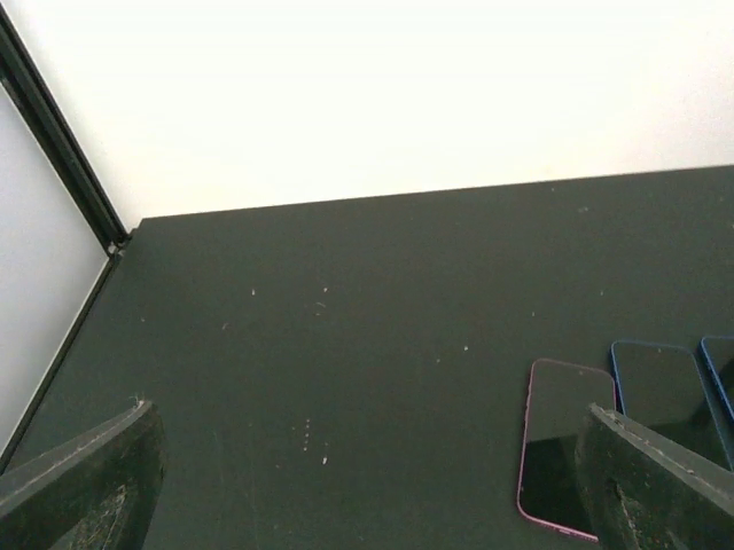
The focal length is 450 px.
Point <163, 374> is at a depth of forty-five centimetres.
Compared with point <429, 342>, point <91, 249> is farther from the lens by sixteen centimetres.
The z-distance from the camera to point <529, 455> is thirty-seven centimetres.
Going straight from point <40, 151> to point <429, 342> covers fifty-one centimetres.
